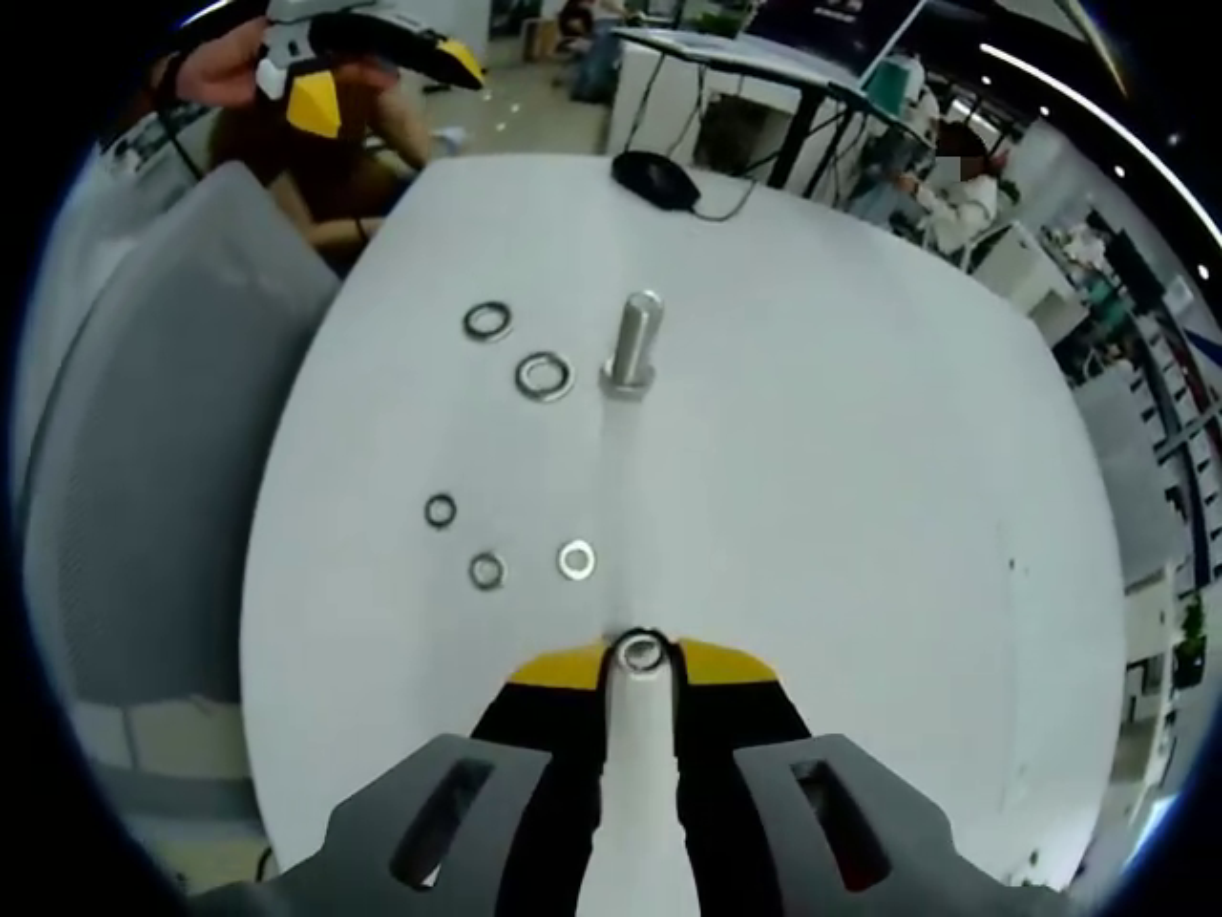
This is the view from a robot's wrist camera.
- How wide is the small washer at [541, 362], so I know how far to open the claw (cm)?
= 3.5
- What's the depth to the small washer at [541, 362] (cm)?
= 24.3
